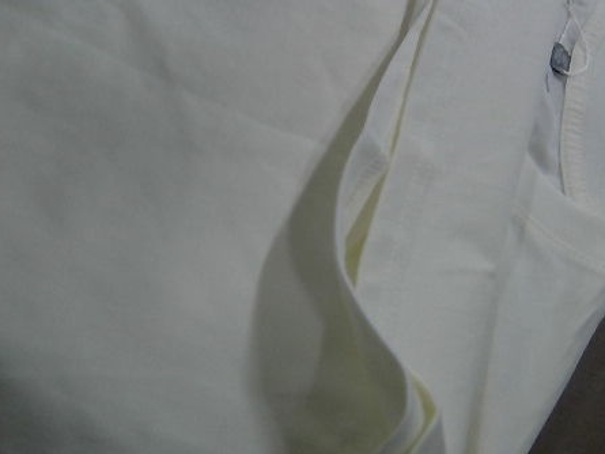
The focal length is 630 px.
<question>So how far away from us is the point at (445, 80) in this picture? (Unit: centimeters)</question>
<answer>26.8</answer>
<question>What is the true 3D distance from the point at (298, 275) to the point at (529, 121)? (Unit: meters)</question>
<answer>0.124</answer>
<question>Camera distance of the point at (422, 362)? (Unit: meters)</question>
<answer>0.225</answer>
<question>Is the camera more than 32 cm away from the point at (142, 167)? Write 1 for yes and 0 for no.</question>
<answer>0</answer>
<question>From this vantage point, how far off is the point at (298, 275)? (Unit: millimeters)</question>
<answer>233</answer>
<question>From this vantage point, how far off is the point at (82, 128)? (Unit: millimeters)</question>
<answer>232</answer>
